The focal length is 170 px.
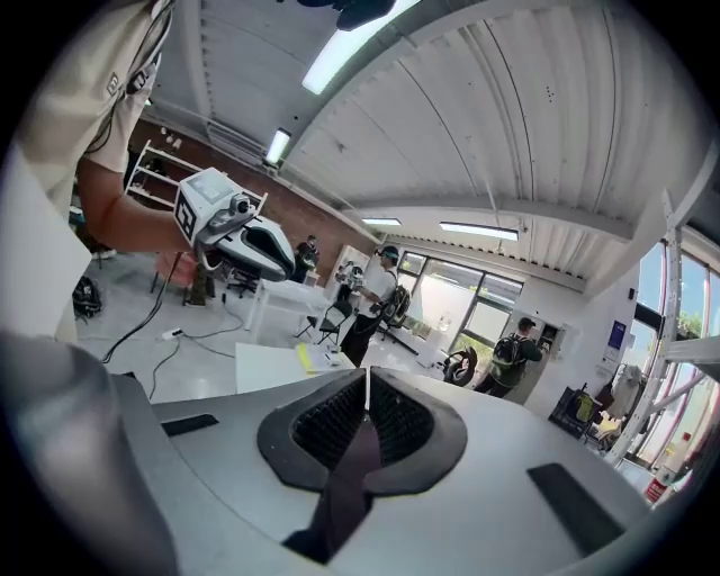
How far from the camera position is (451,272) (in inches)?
164.33

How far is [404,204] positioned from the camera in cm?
287.3

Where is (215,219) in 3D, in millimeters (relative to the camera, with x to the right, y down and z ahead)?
(-196, -87, 167)

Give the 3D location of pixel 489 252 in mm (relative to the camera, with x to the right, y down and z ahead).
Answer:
(2714, -778, 3279)

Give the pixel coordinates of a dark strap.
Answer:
[343,484]

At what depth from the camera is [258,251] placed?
20.0 cm

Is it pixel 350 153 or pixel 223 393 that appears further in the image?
pixel 350 153

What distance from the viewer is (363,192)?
3424mm

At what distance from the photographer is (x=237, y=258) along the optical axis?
7.34 inches

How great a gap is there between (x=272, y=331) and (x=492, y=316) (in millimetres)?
4273

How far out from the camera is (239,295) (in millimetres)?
2654

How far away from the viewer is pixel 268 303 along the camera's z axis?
5.331ft

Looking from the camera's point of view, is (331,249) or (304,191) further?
(331,249)

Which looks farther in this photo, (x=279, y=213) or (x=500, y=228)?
(x=279, y=213)

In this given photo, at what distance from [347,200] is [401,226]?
1615 mm

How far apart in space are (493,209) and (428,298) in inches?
117.61

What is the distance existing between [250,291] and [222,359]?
2056 millimetres

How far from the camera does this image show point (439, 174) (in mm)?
1965
